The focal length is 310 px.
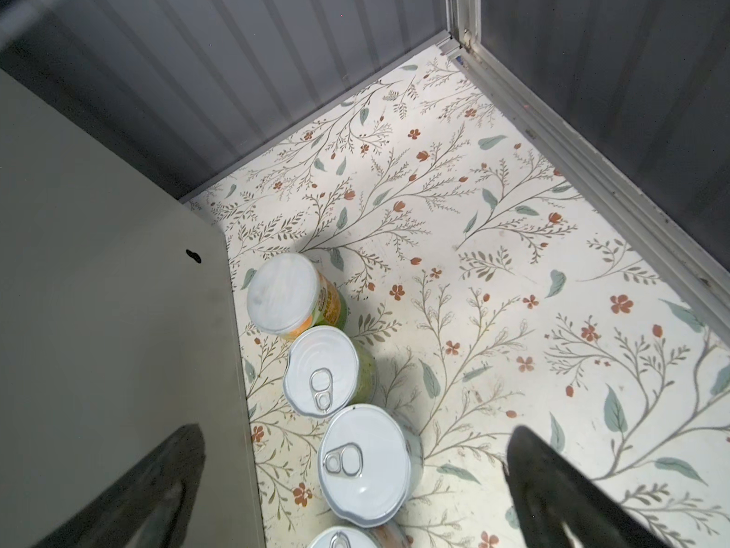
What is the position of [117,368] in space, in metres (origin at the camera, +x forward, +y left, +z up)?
(0.235, 0.190, -0.068)

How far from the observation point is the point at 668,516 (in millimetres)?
224

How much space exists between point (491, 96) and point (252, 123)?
37.3 cm

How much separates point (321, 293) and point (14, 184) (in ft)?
0.791

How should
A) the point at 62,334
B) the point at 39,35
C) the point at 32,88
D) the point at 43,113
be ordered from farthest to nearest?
1. the point at 32,88
2. the point at 39,35
3. the point at 43,113
4. the point at 62,334

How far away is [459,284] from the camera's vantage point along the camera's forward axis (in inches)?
12.91

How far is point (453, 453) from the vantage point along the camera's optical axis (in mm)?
276

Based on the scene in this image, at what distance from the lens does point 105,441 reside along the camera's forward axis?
20.7cm

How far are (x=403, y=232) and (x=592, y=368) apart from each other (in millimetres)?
215

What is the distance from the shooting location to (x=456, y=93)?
0.425 m

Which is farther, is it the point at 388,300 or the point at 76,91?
the point at 76,91

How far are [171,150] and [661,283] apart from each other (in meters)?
0.649

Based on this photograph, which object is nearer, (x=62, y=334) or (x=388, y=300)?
(x=62, y=334)

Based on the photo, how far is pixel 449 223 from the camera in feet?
1.173

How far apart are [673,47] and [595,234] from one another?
0.472ft

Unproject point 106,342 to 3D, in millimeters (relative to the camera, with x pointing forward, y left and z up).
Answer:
(235, 200, -50)

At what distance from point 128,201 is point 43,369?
0.187 metres

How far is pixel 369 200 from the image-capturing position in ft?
1.334

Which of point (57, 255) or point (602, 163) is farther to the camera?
point (602, 163)

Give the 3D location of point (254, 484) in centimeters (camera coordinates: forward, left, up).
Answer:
(31.8, 11.3, -20.0)

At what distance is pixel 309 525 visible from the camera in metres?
0.290

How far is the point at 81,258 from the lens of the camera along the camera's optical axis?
0.798ft

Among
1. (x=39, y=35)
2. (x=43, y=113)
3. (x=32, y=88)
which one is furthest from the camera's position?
(x=32, y=88)
